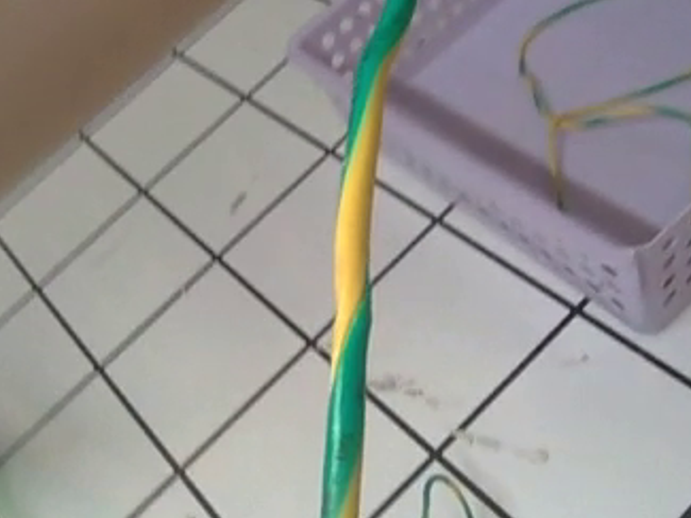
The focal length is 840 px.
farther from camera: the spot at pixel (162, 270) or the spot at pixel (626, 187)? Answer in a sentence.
Comparing the spot at pixel (626, 187) and the spot at pixel (162, 270), the more distant object is the spot at pixel (162, 270).

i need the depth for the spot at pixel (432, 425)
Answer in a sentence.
Relative to the camera, the spot at pixel (432, 425) sits at a depth of 41.1 cm.

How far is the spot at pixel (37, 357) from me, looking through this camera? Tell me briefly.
The depth of the spot at pixel (37, 357) is 53.2 cm.

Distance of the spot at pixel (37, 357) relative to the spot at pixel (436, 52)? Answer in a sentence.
The distance of the spot at pixel (436, 52) from the spot at pixel (37, 357) is about 32.7 cm.

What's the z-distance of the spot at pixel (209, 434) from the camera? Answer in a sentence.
The distance between the camera and the spot at pixel (209, 434) comes out to 45.3 cm.

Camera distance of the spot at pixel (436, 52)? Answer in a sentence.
The picture puts the spot at pixel (436, 52) at a depth of 55.5 cm.

